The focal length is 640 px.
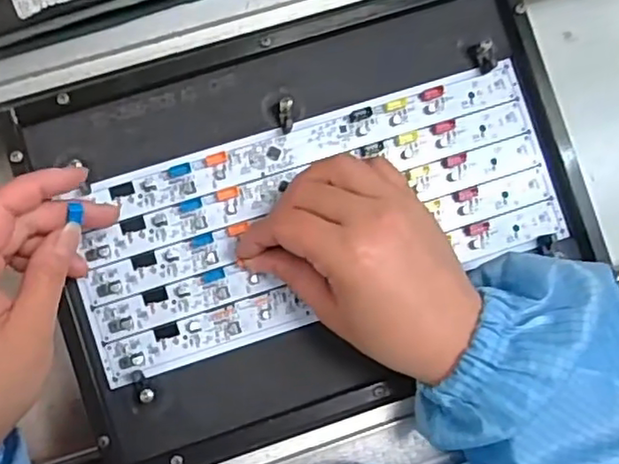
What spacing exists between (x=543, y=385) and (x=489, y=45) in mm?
208

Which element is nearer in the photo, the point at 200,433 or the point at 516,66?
the point at 200,433

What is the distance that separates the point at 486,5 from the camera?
0.418m

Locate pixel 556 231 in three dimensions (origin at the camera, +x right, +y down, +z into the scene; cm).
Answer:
(15.3, 0.0, 41.4)

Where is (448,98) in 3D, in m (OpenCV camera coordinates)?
(0.085, -0.083, 0.411)

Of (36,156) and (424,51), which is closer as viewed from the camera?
(36,156)

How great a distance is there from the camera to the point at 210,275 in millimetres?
377

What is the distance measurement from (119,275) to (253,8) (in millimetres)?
180

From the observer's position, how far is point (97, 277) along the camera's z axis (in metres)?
0.366

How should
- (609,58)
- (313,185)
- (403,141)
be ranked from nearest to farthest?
(313,185) → (403,141) → (609,58)

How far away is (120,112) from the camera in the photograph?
0.376 meters

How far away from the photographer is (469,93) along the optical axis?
0.415 m

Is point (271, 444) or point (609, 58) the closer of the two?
point (271, 444)

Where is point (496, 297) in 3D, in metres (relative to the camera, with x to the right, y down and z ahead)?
(0.098, 0.035, 0.347)

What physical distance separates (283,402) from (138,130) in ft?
0.605

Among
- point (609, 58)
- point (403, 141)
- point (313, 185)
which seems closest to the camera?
point (313, 185)

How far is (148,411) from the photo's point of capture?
1.196 ft

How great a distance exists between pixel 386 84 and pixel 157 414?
24.4 centimetres

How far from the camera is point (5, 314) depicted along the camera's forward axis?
0.964ft

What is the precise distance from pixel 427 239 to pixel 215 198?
12.7 centimetres

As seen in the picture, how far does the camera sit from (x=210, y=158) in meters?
0.380

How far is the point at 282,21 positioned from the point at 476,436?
259mm

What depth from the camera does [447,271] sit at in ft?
1.125
